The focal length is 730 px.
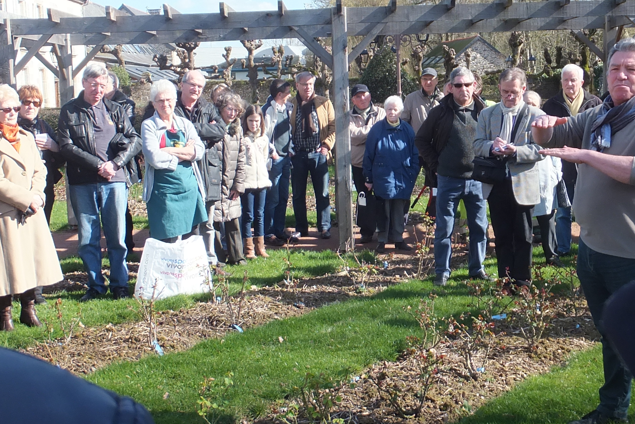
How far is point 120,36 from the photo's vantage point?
34.8 ft

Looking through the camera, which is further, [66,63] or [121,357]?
[66,63]

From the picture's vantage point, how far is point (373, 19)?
9744 millimetres

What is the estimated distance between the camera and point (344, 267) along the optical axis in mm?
8202

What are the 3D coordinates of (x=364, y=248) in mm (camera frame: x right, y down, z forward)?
(613, 469, 9442)

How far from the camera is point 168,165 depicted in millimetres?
7287

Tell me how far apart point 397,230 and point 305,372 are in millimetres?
4500

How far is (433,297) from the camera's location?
22.4 feet

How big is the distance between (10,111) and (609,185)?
4.93 m

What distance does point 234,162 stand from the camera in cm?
862

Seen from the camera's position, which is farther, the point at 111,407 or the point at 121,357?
the point at 121,357

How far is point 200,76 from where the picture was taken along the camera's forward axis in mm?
8228

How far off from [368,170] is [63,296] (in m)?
3.92

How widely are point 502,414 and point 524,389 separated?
1.50 ft

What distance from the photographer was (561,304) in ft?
21.1

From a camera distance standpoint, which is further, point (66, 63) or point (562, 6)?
point (66, 63)

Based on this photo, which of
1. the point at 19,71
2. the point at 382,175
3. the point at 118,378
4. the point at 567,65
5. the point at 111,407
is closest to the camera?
the point at 111,407

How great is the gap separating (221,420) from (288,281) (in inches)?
129

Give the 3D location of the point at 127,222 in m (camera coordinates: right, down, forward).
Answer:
(-2.09, 0.12, 8.24)

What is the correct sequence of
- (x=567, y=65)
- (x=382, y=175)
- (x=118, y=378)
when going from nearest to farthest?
(x=118, y=378), (x=567, y=65), (x=382, y=175)

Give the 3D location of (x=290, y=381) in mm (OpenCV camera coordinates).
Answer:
(-176, 1135, 4983)

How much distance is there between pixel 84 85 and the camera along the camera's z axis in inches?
290

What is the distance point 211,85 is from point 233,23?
23.5 meters
